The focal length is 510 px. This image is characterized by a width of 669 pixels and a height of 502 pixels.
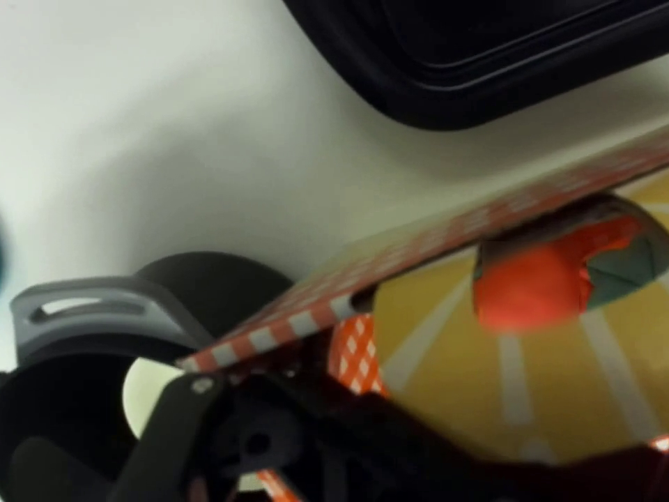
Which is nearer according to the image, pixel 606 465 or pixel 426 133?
pixel 606 465

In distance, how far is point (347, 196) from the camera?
21.4cm

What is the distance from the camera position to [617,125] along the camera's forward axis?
18.2 cm

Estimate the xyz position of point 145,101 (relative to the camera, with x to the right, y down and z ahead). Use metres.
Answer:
(-0.077, -0.061, 0.217)

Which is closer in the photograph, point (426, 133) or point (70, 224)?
point (426, 133)

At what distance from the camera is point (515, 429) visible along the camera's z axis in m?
0.08

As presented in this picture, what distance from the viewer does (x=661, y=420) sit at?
0.07 metres

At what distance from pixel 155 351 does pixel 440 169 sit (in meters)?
0.12

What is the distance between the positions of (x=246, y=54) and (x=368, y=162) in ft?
0.20

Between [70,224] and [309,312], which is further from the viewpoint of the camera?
[70,224]

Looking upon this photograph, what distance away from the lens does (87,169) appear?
0.23 meters

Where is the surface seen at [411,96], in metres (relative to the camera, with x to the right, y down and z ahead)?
(0.027, -0.053, 0.174)

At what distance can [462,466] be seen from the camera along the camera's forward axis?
76 millimetres

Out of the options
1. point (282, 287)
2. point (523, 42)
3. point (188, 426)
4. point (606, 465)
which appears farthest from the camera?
point (282, 287)

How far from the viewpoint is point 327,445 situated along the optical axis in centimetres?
9.4

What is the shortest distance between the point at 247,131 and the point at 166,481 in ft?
0.51

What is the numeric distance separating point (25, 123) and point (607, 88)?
0.24m

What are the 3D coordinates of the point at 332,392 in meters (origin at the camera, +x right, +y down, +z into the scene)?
(0.000, 0.029, 0.104)

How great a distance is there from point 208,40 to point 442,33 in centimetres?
8.9

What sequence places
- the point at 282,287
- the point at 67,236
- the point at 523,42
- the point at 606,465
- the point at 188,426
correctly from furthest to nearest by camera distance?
the point at 67,236, the point at 282,287, the point at 523,42, the point at 188,426, the point at 606,465

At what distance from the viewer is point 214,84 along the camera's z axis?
20.8cm

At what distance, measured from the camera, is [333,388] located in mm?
106
